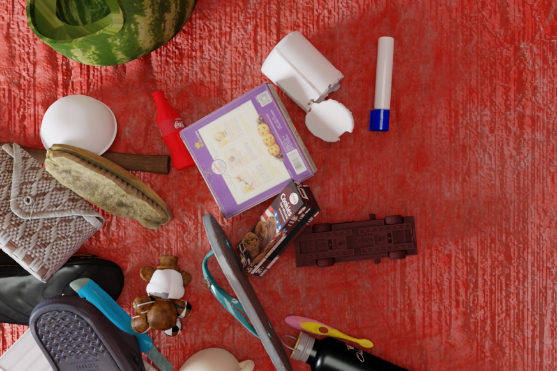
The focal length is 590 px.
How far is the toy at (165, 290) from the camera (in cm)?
85.7
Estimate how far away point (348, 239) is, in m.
0.810
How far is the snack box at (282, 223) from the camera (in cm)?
82.0
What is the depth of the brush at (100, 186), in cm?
83.9
